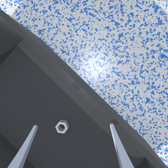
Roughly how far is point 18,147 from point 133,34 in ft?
0.96

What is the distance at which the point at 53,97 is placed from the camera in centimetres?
19.8

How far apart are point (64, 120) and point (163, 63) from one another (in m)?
0.20

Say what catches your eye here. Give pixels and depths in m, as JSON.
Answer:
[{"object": "nut", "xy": [60, 129], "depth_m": 0.195}, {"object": "bin", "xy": [41, 101], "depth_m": 0.200}]

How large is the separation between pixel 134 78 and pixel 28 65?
0.19 m

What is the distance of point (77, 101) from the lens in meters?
0.20

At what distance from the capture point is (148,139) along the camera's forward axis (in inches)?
7.51

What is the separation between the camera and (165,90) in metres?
0.18

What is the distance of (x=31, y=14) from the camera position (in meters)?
0.20

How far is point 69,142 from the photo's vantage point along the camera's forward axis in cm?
20.1

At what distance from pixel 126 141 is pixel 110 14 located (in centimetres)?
22.0

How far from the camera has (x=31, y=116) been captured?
204 millimetres

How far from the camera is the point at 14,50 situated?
0.20 m

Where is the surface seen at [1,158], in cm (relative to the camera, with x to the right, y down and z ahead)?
(-13.5, 12.3, 18.1)

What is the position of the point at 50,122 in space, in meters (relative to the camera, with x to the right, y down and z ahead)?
(-0.061, 0.071, 0.201)
